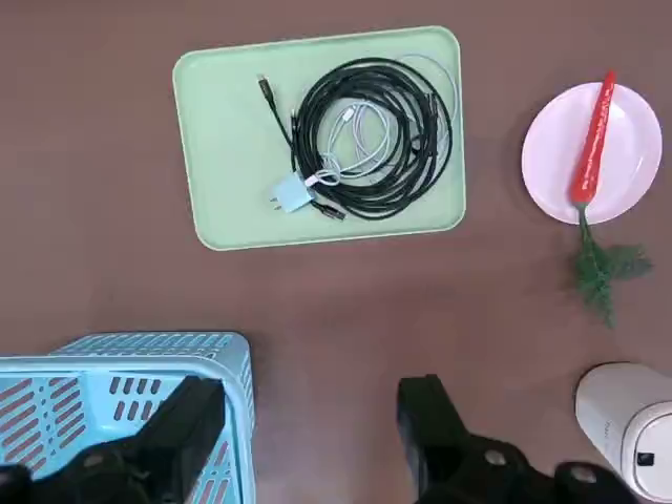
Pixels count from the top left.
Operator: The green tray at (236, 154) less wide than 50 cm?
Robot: yes
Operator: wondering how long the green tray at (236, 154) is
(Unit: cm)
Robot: 38.0
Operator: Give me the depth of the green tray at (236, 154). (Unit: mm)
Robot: 558
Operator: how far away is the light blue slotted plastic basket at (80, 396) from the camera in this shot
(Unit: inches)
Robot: 24.0
